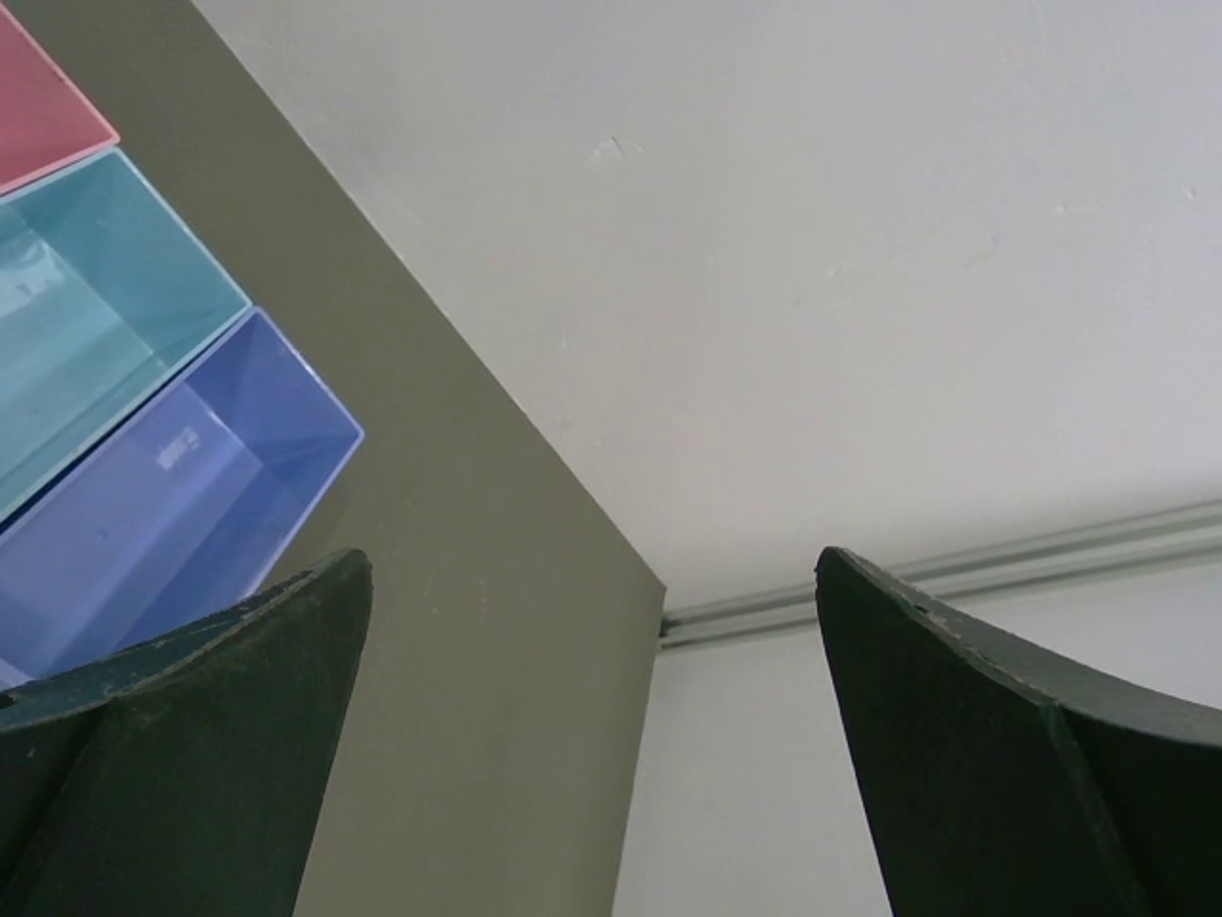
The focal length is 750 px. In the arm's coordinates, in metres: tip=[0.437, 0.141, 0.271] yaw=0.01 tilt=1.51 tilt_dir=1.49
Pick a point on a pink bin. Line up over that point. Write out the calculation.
Pink bin: pixel (52, 128)
Spot straight below the gripper: (10, 741)
Offset right in the picture ≈ -0.092 m, after correcting for the viewing angle (in raw pixels, the point is right of the landing spot)
Offset up in the picture ≈ 0.197 m
Picture right, in the arm's axes = (cos(yaw), sin(yaw)) = (cos(0.01), sin(0.01)) = (1.000, 0.010)
Picture up, in the arm's axes = (-sin(yaw), cos(yaw)) = (-0.010, 1.000)
Move = offset right * picture right + offset up * picture up = -0.092 * (1.000, 0.010) + 0.197 * (-0.010, 1.000) = (-0.094, 0.196) m
New position = tip + move = (0.437, 0.141) + (-0.094, 0.196) = (0.343, 0.337) m
Distance to move = sqrt((-0.094)^2 + 0.196^2) = 0.217 m
Lined up before the move (within 0.02 m)? 0.217 >= 0.02, so no
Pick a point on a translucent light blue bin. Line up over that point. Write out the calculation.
Translucent light blue bin: pixel (111, 295)
Spot straight below the gripper: (10, 741)
Offset right in the picture ≈ -0.041 m, after correcting for the viewing angle (in raw pixels, the point is right of the landing spot)
Offset up in the picture ≈ 0.176 m
Picture right, in the arm's axes = (cos(yaw), sin(yaw)) = (cos(0.01), sin(0.01)) = (1.000, 0.010)
Picture up, in the arm's axes = (-sin(yaw), cos(yaw)) = (-0.010, 1.000)
Move = offset right * picture right + offset up * picture up = -0.041 * (1.000, 0.010) + 0.176 * (-0.010, 1.000) = (-0.043, 0.176) m
New position = tip + move = (0.437, 0.141) + (-0.043, 0.176) = (0.394, 0.317) m
Distance to move = sqrt((-0.043)^2 + 0.176^2) = 0.181 m
Lined up before the move (within 0.02 m)? 0.181 >= 0.02, so no
